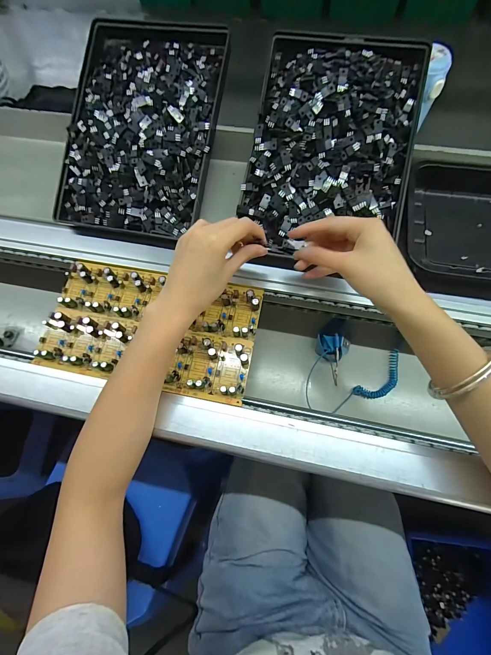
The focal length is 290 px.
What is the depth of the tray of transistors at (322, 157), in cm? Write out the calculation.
Endpoints: (329, 35), (290, 254)
Real span ~ 26.9 cm
Span in the image = sqrt((329 - 290)**2 + (254 - 35)**2) = 222 px
Distance = focal length * real span / span in the image = 290 * 26.9 / 222 = 35.1 cm
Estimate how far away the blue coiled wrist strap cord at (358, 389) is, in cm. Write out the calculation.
Endpoints: (307, 376), (398, 375)
Real span ~ 13.3 cm
Span in the image = sqrt((398 - 307)**2 + (376 - 375)**2) = 91 px
Distance = focal length * real span / span in the image = 290 * 13.3 / 91 = 42.4 cm
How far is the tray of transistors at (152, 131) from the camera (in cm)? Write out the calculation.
Endpoints: (161, 23), (122, 237)
Real span ~ 28.8 cm
Span in the image = sqrt((161 - 122)**2 + (237 - 23)**2) = 218 px
Distance = focal length * real span / span in the image = 290 * 28.8 / 218 = 38.3 cm
